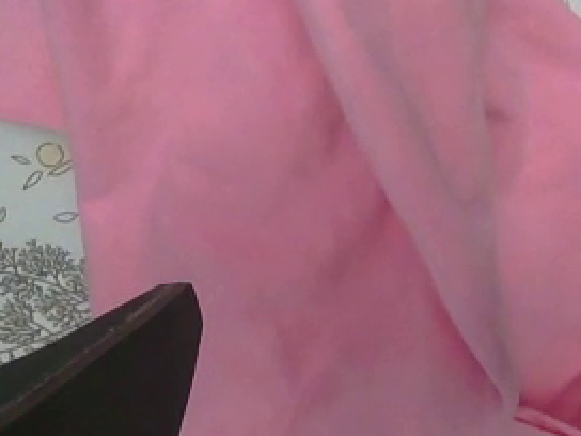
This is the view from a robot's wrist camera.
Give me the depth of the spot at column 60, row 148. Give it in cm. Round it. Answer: approximately 26cm
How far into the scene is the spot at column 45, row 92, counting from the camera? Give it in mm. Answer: approximately 240mm
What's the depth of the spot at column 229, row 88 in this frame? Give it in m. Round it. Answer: approximately 0.22m
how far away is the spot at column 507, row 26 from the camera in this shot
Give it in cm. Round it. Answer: approximately 23cm
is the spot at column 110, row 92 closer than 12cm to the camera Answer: no
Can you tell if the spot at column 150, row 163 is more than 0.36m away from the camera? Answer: no
